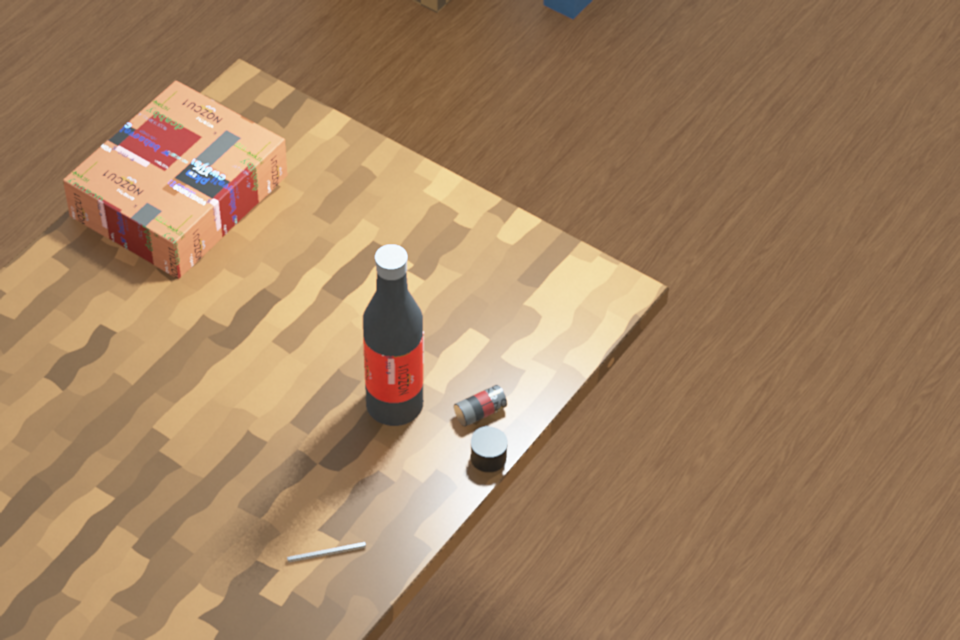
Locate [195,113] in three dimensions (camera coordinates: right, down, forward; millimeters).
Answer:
(-318, -231, 2449)

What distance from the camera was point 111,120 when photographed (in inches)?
148.00

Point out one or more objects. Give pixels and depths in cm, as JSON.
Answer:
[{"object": "cap", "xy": [488, 449], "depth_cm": 220.2}]

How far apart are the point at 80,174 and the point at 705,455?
1.275 m

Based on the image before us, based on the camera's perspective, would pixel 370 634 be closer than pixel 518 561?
Yes

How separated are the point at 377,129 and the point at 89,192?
1.419 meters

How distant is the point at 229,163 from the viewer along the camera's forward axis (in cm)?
240.1

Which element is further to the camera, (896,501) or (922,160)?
(922,160)

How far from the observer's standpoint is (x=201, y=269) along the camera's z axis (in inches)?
93.83

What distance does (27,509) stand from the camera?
7.157 feet

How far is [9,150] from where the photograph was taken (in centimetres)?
371.1

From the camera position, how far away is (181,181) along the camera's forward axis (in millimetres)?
2383

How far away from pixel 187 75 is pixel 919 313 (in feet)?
4.340

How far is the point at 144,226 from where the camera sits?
2342mm

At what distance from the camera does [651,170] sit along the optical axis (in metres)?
3.704

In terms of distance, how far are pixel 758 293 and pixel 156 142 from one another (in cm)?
138.5

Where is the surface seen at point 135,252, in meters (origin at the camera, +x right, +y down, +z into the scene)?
(-0.376, -0.074, 2.392)

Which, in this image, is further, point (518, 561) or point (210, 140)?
point (518, 561)
